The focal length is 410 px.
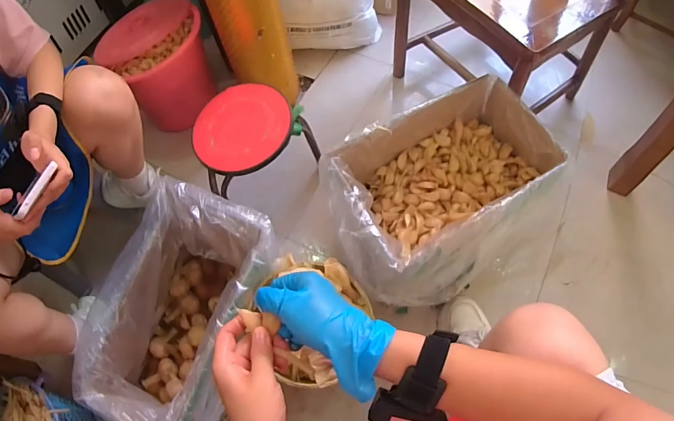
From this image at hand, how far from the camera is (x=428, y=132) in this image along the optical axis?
80.8 cm

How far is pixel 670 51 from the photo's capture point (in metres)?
0.959

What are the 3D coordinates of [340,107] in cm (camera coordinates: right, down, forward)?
(0.8, -28.7, 113.0)

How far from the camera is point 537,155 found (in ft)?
2.368

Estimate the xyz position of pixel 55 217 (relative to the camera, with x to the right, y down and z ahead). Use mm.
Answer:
(-536, 21, 646)

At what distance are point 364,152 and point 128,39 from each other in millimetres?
725

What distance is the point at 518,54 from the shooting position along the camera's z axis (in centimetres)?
65.5

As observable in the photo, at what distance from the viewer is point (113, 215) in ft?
3.238

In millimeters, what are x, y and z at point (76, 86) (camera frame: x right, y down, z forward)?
(-426, -187, 544)

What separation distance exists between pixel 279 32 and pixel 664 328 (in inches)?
45.40

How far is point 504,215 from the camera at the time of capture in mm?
641

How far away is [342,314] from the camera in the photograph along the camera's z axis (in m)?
0.338

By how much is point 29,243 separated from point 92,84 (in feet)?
1.138

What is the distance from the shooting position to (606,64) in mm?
1021

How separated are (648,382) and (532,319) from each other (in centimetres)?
64.1

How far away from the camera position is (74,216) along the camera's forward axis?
665 mm
